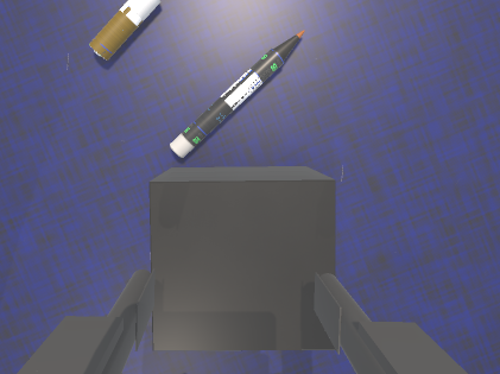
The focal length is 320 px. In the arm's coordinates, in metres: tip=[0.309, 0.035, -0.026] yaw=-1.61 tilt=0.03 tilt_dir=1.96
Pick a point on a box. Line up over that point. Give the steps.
Box: at (240, 257)
Spot straight below the gripper: (234, 264)
Error right in the image ~ 0.004 m
Error up in the image ~ 0.004 m
Image right, in the arm's axes = (cos(yaw), sin(yaw)) = (cos(-1.61), sin(-1.61)) = (-0.039, -0.999)
Image up, in the arm's axes = (-sin(yaw), cos(yaw)) = (0.999, -0.039)
Move = error right * image right + error up * image up = 0.004 * (-0.039, -0.999) + 0.004 * (0.999, -0.039) = (0.004, -0.004) m
New position = tip + move = (0.309, 0.035) + (0.004, -0.004) = (0.313, 0.031) m
Length of the move = sqrt(0.004**2 + (-0.004)**2) = 0.006 m
Lined up already (within 0.02 m)? 0.006 < 0.02, so yes
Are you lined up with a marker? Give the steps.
Marker: at (233, 97)
Spot straight below the gripper: (234, 264)
Error right in the image ~ -0.003 m
Error up in the image ~ 0.107 m
Image right, in the arm's axes = (cos(yaw), sin(yaw)) = (cos(-1.61), sin(-1.61)) = (-0.039, -0.999)
Image up, in the arm's axes = (-sin(yaw), cos(yaw)) = (0.999, -0.039)
Move = error right * image right + error up * image up = -0.003 * (-0.039, -0.999) + 0.107 * (0.999, -0.039) = (0.107, -0.001) m
New position = tip + move = (0.309, 0.035) + (0.107, -0.001) = (0.416, 0.034) m
Length of the move = sqrt(0.107**2 + (-0.001)**2) = 0.107 m
Lined up (within 0.02 m)? 0.107 >= 0.02, so no
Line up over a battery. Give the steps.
Battery: at (125, 21)
Spot straight below the gripper: (234, 264)
Error right in the image ~ -0.089 m
Error up in the image ~ 0.164 m
Image right, in the arm's axes = (cos(yaw), sin(yaw)) = (cos(-1.61), sin(-1.61)) = (-0.039, -0.999)
Image up, in the arm's axes = (-sin(yaw), cos(yaw)) = (0.999, -0.039)
Move = error right * image right + error up * image up = -0.089 * (-0.039, -0.999) + 0.164 * (0.999, -0.039) = (0.167, 0.083) m
New position = tip + move = (0.309, 0.035) + (0.167, 0.083) = (0.476, 0.118) m
Length of the move = sqrt(0.167**2 + 0.083**2) = 0.186 m
Lined up already (within 0.02 m)? 0.186 >= 0.02, so no
